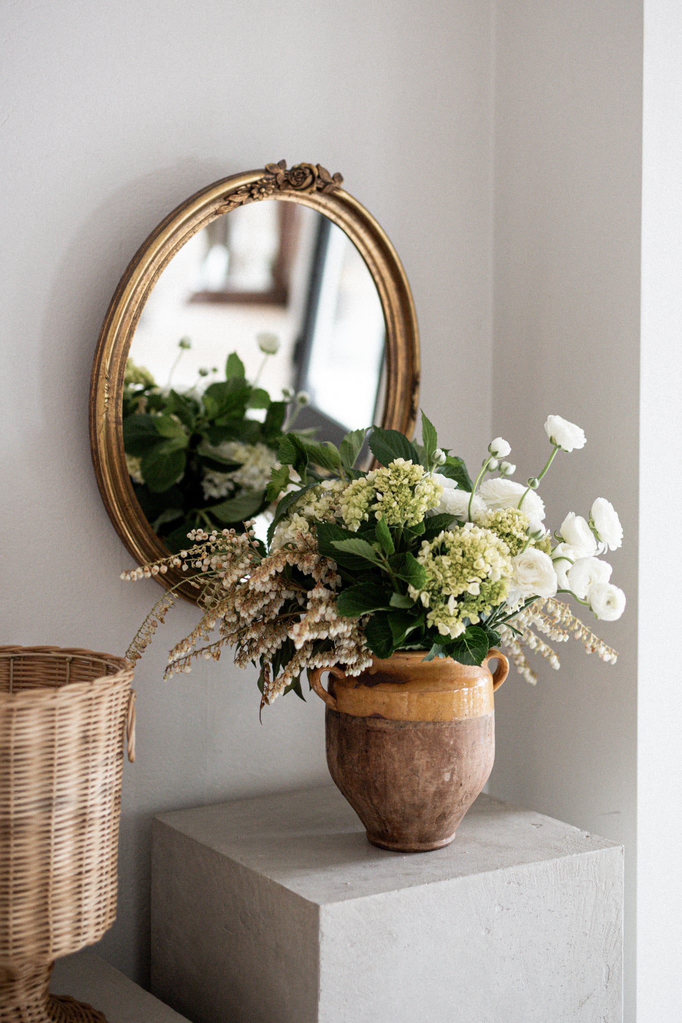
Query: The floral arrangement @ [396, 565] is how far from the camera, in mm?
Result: approximately 1657mm
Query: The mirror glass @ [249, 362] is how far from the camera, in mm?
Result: approximately 2017mm
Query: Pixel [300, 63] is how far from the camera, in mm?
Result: approximately 2072mm
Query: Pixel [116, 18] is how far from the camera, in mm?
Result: approximately 1912mm
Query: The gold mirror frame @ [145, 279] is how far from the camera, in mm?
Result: approximately 1900mm
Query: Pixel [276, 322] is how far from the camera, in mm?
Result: approximately 2038mm
